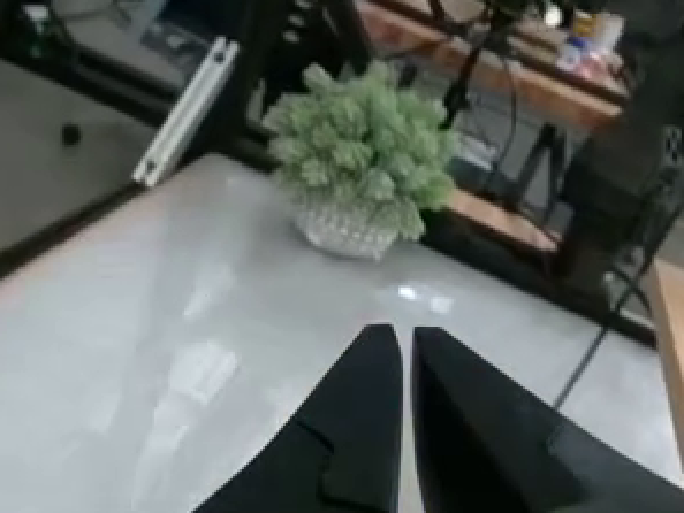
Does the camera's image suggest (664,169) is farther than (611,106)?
No

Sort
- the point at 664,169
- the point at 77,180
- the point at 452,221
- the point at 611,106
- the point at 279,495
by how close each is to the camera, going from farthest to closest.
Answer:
the point at 77,180, the point at 611,106, the point at 452,221, the point at 664,169, the point at 279,495

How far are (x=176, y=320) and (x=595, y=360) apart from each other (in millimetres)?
345

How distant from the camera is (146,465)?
36.7cm

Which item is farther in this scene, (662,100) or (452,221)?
(452,221)

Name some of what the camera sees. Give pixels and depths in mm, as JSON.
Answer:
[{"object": "green spiky plant", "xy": [358, 164], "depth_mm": 539}]

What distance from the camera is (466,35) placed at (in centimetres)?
173.7

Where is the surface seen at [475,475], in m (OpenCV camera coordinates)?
(0.013, 0.022, 0.075)

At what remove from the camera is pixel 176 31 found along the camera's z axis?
2.374 m

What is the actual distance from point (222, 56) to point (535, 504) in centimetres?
65.1

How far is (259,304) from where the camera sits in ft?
1.708

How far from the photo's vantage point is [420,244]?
2.280 ft

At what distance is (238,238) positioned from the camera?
1.934 ft

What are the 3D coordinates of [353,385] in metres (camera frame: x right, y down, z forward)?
(0.001, 0.014, 0.084)

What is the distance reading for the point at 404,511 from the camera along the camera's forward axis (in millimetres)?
401

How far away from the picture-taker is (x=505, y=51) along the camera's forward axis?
1.740 meters

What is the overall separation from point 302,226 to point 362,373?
0.519m

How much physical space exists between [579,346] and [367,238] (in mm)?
203
